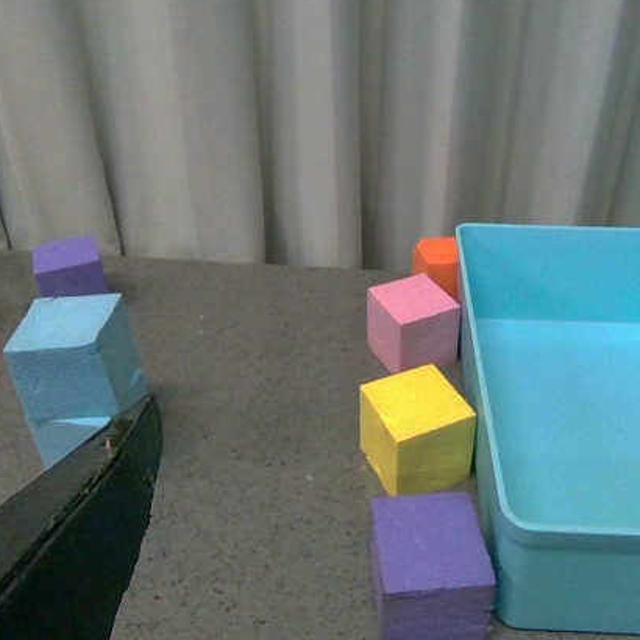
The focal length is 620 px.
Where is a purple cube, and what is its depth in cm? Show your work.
Position in the image: (434, 576)
Edge pixels: (373, 571), (491, 564)
Size in the image = √((491 − 373)² + (571 − 564)²) = 118 px
True size ≈ 6.1 cm
Depth = focal length × true size ÷ size in the image = 620 × 6.1 ÷ 118 = 32.1 cm
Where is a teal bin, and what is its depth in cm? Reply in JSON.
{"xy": [593, 327], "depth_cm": 60.5}
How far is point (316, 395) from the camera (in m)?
0.519
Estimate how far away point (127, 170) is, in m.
0.692
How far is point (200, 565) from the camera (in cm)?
38.3
